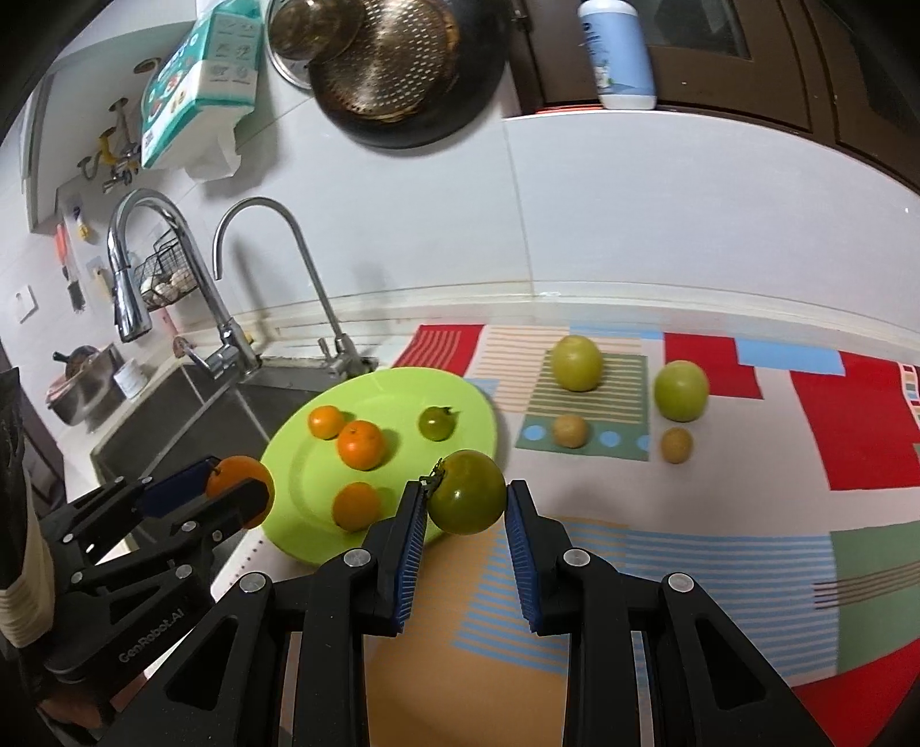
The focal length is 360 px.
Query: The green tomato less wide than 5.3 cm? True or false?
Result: True.
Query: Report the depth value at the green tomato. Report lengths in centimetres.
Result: The camera is 10.6 cm from the green tomato.
